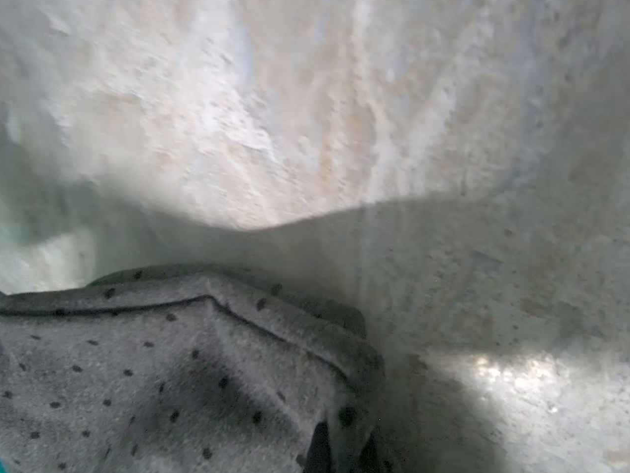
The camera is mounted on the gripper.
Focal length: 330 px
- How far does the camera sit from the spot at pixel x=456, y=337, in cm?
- 10.0 cm or so.
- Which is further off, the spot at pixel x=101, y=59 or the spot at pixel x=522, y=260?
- The spot at pixel x=101, y=59 is more distant.
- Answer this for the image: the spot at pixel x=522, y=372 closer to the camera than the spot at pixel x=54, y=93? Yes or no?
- yes
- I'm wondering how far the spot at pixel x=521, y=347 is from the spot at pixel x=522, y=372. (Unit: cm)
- I get 0.8 cm.
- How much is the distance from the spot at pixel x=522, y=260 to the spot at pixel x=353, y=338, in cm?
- Estimated: 5.1 cm.
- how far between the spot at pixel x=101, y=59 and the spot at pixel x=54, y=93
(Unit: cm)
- Around 4.2 cm, point to point.
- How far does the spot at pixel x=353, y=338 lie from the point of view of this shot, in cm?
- That's 9.9 cm.
